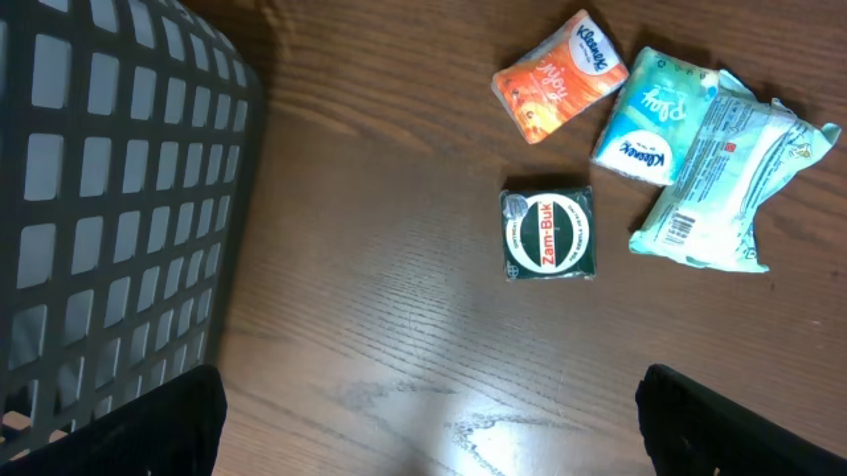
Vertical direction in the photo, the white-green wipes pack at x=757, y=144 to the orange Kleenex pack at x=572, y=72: up.
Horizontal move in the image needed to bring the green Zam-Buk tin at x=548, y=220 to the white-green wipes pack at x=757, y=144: right.
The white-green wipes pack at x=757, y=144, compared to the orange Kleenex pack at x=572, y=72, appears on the right side in the image.
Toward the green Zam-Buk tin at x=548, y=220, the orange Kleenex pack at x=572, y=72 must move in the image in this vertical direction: down.
